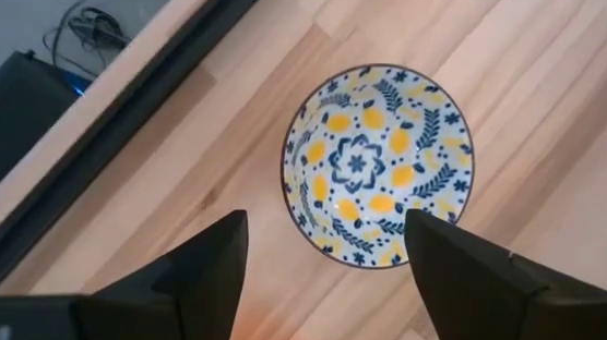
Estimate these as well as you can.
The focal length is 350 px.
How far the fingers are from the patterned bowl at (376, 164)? 155 millimeters, roughly.
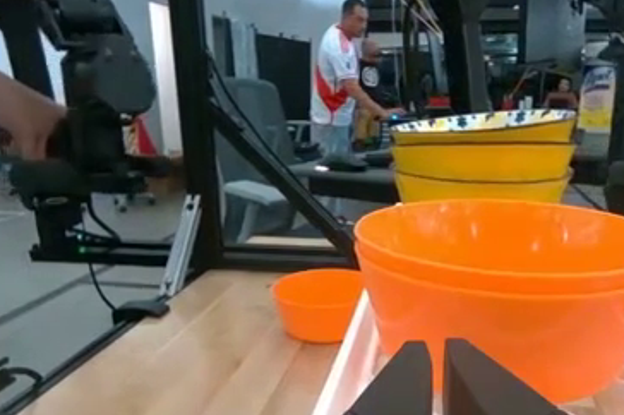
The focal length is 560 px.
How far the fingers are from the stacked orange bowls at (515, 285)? 61 millimeters, roughly.
